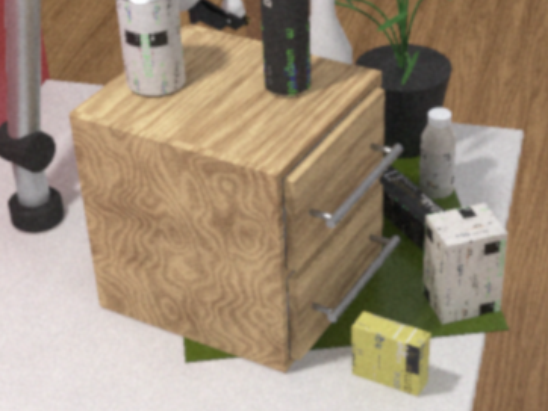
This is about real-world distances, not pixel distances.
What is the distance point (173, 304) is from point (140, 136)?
0.23m

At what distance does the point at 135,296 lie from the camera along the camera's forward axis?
4.900ft

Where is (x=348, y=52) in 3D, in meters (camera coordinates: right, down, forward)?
(0.099, -0.203, 1.653)

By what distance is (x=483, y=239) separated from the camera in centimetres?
142.9

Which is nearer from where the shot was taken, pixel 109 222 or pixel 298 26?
pixel 298 26

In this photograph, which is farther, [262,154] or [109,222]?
[109,222]

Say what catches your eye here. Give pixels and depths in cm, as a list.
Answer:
- can [150, 35]: 136.0 cm
- bottle [438, 154]: 166.2 cm
- box [463, 262]: 143.9 cm

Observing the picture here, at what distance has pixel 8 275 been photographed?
5.253 ft

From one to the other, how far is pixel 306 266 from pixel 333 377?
0.14 metres

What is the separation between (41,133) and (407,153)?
0.52m

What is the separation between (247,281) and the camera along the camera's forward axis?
54.24 inches

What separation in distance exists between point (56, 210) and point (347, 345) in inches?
17.95

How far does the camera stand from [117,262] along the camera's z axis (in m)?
1.48

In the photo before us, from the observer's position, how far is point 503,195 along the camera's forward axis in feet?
5.60

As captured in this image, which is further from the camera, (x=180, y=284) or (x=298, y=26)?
(x=180, y=284)

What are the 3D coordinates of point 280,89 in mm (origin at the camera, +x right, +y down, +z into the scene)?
(8, -128, 1389)

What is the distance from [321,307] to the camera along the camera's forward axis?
4.614ft

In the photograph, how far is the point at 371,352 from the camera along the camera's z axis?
1389 mm
